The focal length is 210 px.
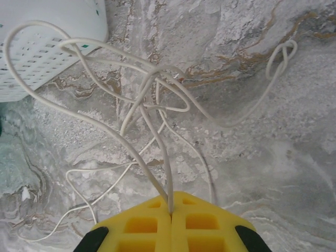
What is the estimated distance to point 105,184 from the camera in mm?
188

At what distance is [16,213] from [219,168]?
0.292 metres

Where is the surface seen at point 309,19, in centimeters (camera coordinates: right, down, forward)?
(8.0, -6.0, 11.5)

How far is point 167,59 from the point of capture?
165 mm

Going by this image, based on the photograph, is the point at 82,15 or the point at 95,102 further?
the point at 95,102

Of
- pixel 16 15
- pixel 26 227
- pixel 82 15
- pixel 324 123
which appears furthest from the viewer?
pixel 26 227

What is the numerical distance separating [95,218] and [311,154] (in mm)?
182

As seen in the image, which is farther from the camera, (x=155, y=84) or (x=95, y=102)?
(x=95, y=102)

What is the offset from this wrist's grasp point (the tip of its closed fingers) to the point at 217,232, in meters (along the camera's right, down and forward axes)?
(0.013, -0.004, -0.033)

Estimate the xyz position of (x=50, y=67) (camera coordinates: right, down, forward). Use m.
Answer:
(-0.124, -0.061, 0.212)

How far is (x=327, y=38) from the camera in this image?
4.31 inches

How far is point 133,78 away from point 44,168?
0.166 m

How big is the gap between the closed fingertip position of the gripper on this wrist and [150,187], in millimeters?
71

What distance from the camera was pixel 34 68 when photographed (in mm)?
203

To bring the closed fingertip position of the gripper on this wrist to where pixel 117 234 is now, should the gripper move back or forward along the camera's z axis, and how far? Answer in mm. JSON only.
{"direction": "back", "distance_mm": 33}

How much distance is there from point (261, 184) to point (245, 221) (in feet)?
0.201

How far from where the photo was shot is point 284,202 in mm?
112

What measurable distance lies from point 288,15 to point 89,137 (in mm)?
191

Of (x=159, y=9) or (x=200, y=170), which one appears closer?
(x=200, y=170)

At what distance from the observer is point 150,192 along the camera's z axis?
6.34 inches

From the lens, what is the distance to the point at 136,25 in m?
0.188

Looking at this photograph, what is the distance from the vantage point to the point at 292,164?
4.42 inches

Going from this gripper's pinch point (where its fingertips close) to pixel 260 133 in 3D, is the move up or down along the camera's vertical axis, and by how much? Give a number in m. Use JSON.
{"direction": "up", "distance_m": 0.031}

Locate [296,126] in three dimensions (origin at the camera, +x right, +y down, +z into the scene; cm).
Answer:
(7.1, 0.0, 11.3)

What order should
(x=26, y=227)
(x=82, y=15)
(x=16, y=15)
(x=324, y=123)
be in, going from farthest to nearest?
(x=26, y=227), (x=82, y=15), (x=16, y=15), (x=324, y=123)

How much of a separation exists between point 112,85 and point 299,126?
0.158 metres

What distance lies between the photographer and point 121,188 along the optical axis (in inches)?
7.00
